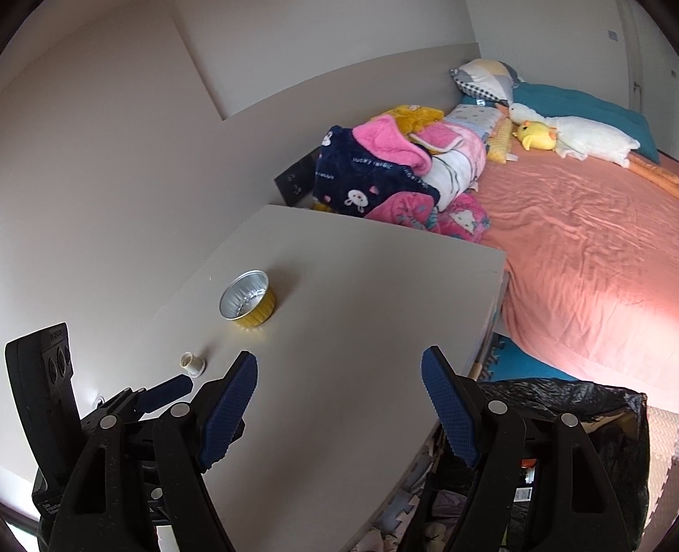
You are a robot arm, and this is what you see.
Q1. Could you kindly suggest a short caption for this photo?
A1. Robot gripper in a bedroom

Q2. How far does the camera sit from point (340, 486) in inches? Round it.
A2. about 8 in

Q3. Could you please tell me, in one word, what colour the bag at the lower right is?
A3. Black

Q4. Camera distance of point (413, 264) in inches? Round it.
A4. about 13 in

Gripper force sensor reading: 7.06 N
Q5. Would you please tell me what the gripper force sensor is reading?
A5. The gripper force sensor is reading 7.06 N.

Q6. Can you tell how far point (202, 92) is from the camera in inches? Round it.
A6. about 15 in

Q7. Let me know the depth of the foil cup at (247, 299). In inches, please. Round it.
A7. about 15 in

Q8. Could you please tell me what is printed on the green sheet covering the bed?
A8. The bed sheet is pink, not green.

